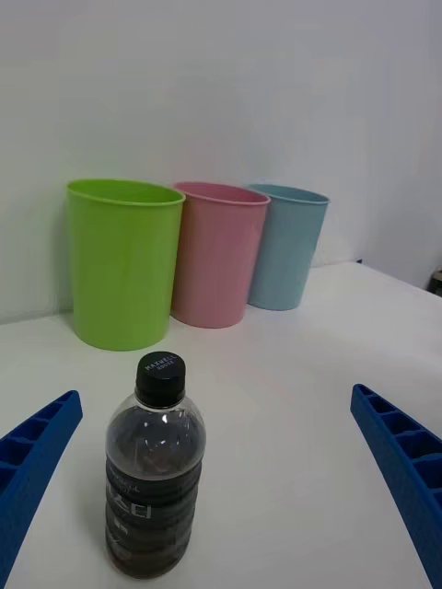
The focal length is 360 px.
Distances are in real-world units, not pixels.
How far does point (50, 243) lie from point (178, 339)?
0.249 metres

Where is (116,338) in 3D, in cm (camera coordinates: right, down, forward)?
(-15.1, 6.1, 53.1)

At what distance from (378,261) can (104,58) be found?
0.997m

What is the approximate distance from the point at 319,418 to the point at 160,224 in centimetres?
32.5

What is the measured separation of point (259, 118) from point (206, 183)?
0.550 feet

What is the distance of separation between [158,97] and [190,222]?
202 mm

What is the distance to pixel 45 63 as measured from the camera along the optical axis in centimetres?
46.0

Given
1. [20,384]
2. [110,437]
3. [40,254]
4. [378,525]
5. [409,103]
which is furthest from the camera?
[409,103]

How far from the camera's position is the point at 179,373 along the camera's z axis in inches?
8.77

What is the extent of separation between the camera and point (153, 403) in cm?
22.1

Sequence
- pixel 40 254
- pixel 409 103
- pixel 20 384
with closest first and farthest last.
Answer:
pixel 20 384 → pixel 40 254 → pixel 409 103

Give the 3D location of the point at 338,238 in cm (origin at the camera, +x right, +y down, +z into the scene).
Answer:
(33.1, -16.1, 100.6)

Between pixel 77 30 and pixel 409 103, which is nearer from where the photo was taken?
pixel 77 30

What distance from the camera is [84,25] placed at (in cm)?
46.9

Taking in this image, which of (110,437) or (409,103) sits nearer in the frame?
(110,437)

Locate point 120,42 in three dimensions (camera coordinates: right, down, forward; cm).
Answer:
(-13.9, -35.5, 50.1)

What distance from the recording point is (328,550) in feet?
1.017

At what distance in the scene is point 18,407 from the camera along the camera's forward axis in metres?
0.418

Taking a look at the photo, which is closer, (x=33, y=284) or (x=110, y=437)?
(x=110, y=437)

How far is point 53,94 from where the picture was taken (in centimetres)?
47.8

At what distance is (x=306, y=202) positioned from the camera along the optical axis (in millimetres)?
641

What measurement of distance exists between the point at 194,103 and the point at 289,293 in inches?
15.16

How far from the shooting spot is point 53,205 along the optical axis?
53.6 cm
